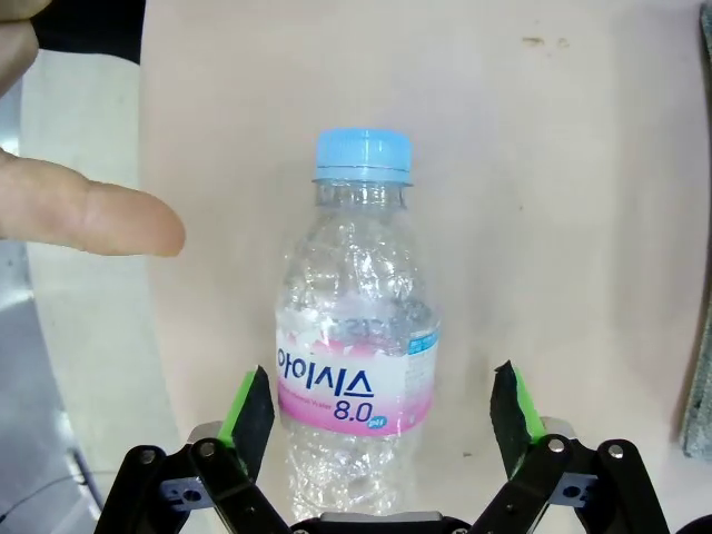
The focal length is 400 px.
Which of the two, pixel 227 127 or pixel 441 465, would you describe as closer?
pixel 227 127

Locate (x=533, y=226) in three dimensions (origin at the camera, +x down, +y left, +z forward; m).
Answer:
(-0.019, -0.071, 0.153)

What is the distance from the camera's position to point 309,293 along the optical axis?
0.118 metres

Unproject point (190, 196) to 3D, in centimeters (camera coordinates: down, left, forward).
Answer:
(-3.2, 6.9, 15.5)

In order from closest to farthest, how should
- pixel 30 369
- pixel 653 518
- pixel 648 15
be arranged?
pixel 653 518 < pixel 648 15 < pixel 30 369

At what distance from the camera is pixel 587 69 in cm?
13.6

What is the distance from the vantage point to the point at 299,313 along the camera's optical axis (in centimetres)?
11.7

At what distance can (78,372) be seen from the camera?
1140 millimetres

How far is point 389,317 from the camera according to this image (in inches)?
4.59

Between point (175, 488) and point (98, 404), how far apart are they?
144.6 centimetres

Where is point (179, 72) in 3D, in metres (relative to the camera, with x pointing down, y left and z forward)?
(-0.084, 0.075, 0.144)

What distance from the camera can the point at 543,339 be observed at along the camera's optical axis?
6.43 inches

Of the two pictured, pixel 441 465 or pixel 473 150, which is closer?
pixel 473 150

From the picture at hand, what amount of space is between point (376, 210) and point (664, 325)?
0.159 meters

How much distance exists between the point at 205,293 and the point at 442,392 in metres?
0.112

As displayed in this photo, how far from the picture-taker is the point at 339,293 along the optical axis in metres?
0.118

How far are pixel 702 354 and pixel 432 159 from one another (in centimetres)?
18.3

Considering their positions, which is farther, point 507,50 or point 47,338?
point 47,338

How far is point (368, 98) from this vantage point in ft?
0.474

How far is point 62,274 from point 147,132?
1.268 metres

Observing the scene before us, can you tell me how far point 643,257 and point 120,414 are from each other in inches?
58.12

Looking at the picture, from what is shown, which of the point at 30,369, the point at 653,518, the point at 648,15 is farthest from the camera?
the point at 30,369

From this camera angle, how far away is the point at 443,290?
16.0 cm
